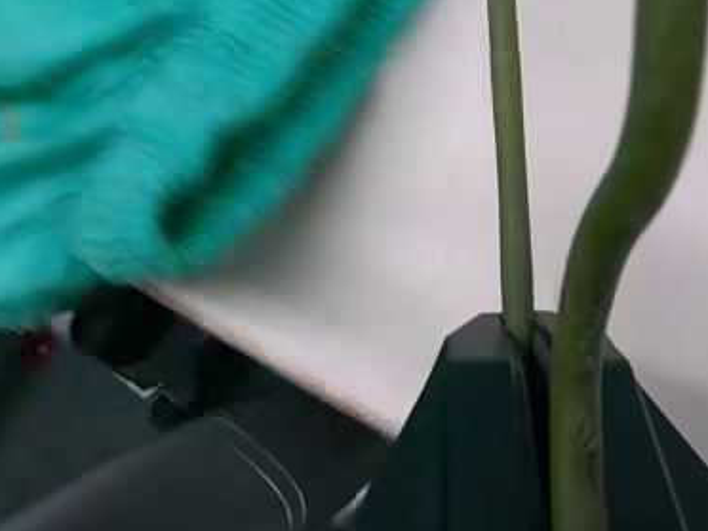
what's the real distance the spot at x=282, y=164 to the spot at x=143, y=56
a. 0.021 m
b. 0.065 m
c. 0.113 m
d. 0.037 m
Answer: d. 0.037 m
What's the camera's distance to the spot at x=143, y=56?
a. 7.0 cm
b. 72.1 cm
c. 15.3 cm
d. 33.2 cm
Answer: c. 15.3 cm
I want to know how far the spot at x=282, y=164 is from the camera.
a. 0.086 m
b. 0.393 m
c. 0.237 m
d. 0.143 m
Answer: d. 0.143 m
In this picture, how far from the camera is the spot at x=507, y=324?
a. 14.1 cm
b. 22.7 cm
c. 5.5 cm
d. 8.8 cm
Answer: d. 8.8 cm
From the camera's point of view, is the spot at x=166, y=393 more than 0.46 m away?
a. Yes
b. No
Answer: a. Yes
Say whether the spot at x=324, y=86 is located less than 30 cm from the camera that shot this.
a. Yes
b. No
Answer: a. Yes
